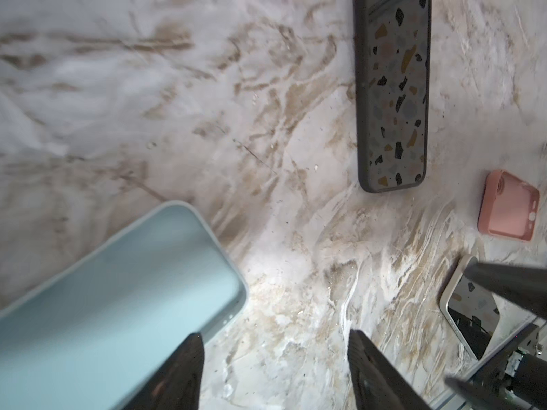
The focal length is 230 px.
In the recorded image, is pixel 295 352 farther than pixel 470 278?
Yes

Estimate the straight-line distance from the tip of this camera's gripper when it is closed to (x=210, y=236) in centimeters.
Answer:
6.9

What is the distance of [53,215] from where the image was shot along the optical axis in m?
0.105

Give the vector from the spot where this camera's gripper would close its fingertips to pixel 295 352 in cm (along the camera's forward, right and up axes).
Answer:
(7.6, 1.6, -4.8)

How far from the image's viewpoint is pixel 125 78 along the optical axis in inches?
4.49

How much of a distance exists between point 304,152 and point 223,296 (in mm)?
103

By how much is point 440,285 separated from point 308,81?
0.804 ft

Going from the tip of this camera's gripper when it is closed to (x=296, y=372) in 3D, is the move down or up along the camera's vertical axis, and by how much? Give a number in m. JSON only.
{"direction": "down", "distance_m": 0.064}

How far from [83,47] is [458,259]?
1.177 ft

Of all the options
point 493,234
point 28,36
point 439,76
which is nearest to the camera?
point 28,36

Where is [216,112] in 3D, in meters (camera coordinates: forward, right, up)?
(0.133, -0.032, 0.048)

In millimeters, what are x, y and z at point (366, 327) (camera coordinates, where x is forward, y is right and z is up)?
(201, 83, -103)

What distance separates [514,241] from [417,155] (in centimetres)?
26.7

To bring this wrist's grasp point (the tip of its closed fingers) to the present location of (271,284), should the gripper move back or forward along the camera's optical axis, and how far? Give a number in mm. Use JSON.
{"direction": "forward", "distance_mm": 64}

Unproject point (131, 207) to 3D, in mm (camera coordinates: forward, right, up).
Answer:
(118, -71, -1)

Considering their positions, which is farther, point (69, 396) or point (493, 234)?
point (493, 234)

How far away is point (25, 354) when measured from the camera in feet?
0.334

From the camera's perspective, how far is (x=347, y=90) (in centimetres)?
17.4

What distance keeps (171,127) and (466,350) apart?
40.4 cm

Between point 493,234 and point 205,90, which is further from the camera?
point 493,234

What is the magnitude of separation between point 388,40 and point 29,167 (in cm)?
22.5

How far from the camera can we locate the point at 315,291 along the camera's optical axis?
0.172 m

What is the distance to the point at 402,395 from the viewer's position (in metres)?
0.059

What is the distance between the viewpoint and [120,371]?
0.388ft

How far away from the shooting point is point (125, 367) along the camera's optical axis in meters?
0.119

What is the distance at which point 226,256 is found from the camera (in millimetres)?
138

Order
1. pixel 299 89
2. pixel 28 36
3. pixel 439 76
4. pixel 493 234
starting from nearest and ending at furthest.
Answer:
pixel 28 36 → pixel 299 89 → pixel 439 76 → pixel 493 234
